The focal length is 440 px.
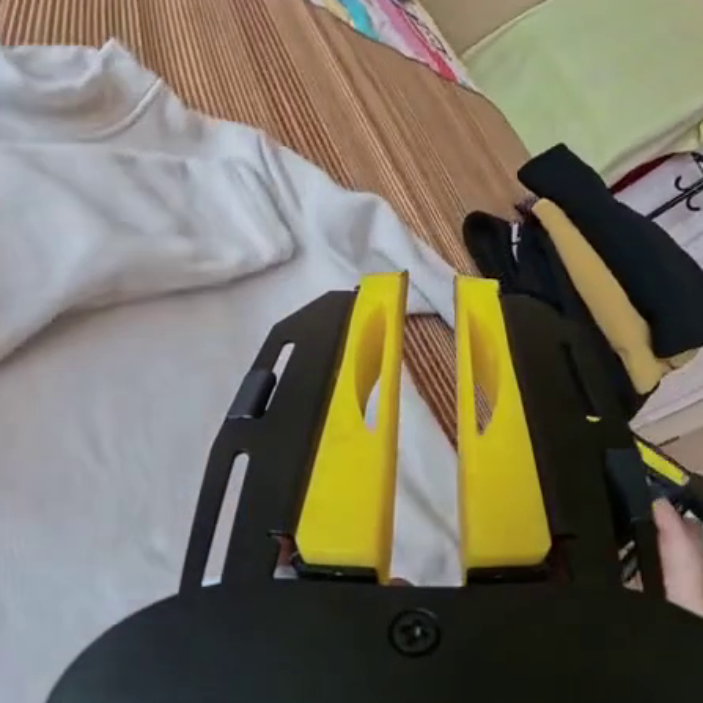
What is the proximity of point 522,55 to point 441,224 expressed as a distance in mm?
1815

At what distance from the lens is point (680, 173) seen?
1.755 meters

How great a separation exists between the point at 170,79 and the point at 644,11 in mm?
2349

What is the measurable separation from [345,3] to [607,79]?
59.33 inches

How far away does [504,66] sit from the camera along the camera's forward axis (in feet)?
5.997

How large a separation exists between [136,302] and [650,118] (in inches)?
86.23

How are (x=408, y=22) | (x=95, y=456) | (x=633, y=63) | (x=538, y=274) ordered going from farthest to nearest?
(x=633, y=63)
(x=408, y=22)
(x=538, y=274)
(x=95, y=456)

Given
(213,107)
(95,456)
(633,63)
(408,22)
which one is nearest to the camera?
(95,456)

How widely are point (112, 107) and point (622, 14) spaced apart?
2.385m

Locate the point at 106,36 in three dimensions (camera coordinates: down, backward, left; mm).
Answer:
(-301, -346, 268)

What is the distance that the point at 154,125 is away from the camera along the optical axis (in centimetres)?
34.2

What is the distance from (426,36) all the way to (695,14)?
1.591 metres

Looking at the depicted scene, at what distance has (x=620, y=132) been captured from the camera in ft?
5.251

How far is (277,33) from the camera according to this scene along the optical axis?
0.575 m

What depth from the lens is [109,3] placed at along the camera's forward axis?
360 mm

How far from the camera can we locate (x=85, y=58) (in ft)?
0.992

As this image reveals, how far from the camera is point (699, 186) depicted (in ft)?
5.408

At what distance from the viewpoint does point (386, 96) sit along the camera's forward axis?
73.2cm

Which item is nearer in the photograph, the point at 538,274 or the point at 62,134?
the point at 62,134

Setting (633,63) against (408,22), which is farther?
(633,63)

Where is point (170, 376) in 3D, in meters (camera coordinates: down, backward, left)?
(0.018, -0.281, 0.118)

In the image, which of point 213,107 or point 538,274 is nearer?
point 213,107

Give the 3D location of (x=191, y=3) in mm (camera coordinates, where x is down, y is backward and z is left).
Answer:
(-444, -461, 238)
